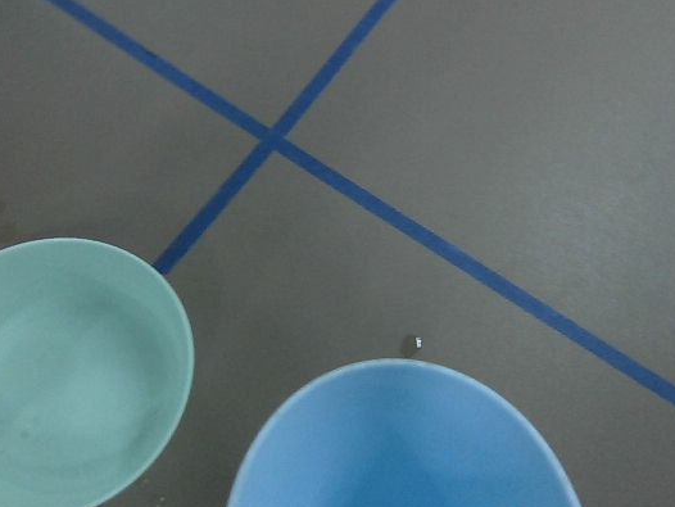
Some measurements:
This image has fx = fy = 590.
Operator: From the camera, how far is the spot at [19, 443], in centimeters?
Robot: about 27 centimeters
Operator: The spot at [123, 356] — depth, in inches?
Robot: about 11 inches
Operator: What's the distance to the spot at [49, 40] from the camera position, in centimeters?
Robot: about 35 centimeters
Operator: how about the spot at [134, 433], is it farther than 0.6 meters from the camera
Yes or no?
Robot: no
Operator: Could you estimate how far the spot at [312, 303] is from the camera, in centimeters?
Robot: about 32 centimeters
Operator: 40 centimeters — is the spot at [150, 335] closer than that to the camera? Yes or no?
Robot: yes
